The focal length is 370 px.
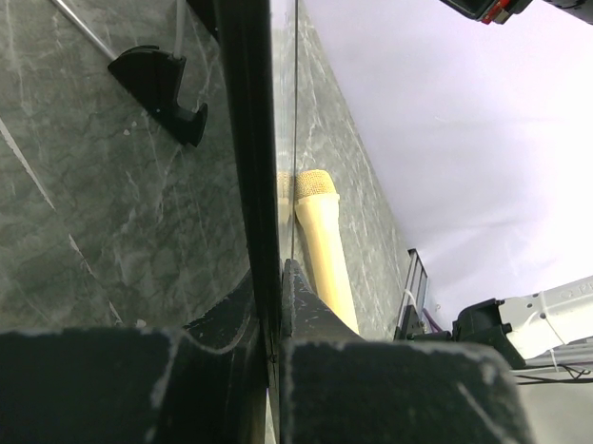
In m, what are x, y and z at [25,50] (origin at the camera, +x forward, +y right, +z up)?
(0.195, -0.144, 0.091)

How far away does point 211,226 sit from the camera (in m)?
0.281

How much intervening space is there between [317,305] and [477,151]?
0.698 meters

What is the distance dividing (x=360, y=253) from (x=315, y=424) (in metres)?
0.508

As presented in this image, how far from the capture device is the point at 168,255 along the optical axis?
0.778 ft

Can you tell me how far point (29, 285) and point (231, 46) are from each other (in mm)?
169

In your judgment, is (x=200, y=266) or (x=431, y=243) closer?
(x=200, y=266)

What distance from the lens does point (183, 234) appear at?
0.254 meters

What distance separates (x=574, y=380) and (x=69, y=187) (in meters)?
0.915

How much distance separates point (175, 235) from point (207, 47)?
200 mm

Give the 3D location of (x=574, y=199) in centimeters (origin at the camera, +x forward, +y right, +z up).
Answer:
(67.0, 50.4, 4.1)

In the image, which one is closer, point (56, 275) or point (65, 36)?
point (56, 275)

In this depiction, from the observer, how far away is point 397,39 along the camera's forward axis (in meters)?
0.664

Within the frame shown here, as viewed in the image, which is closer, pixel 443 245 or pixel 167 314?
pixel 167 314

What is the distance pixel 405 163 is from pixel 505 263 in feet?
0.957

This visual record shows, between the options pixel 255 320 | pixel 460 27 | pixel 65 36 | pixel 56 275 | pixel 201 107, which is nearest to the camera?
pixel 255 320

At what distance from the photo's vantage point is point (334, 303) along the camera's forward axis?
0.361m

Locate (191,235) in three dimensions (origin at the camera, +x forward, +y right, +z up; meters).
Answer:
(0.260, -0.073, -0.009)

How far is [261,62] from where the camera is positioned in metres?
0.052

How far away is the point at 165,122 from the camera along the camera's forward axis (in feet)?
0.859

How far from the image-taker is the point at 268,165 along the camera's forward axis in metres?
0.064

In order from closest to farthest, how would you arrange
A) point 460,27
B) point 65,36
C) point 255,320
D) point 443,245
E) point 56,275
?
point 255,320, point 56,275, point 65,36, point 460,27, point 443,245

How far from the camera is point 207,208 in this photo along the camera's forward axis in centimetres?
28.2
